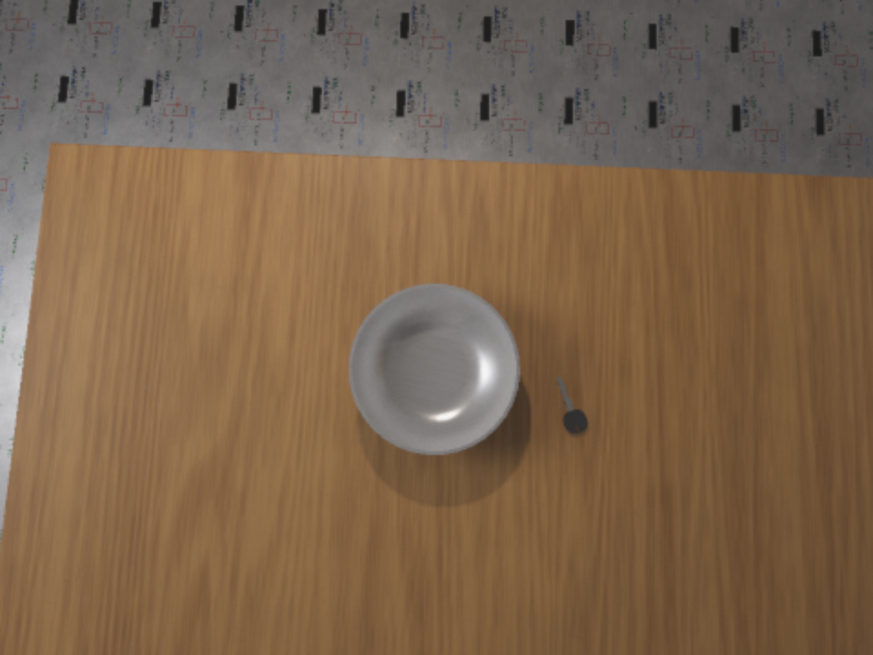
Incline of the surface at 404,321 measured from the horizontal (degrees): 41 degrees
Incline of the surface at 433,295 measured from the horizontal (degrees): 57 degrees
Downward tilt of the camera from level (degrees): 82 degrees
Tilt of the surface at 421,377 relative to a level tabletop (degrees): 0 degrees
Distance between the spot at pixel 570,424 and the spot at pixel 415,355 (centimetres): 15 cm
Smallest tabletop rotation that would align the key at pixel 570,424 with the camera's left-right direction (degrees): 71 degrees
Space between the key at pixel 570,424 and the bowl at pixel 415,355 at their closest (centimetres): 5 cm
